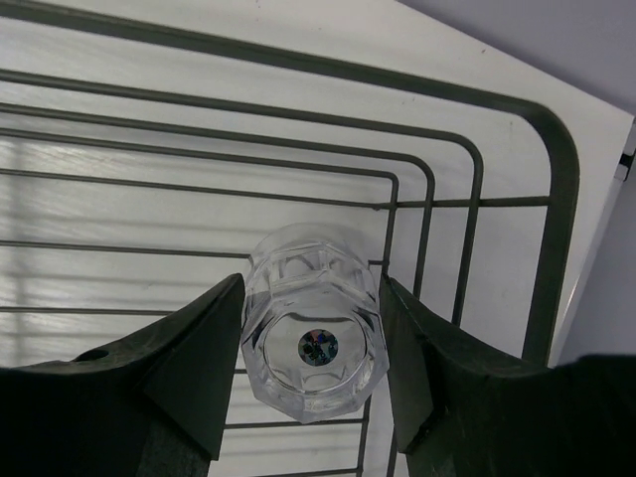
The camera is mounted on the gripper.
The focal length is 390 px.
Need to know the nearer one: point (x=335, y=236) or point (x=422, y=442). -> It looks like point (x=422, y=442) is nearer.
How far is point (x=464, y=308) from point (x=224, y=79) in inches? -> Looks like 8 in.
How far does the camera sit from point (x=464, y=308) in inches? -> I'd say 10 in.
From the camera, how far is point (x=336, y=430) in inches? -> Depth: 9 in.
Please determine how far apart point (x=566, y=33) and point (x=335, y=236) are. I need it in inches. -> Looks like 7 in.
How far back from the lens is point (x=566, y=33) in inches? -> Close to 9 in.
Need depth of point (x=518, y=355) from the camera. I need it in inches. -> I'd say 10 in.
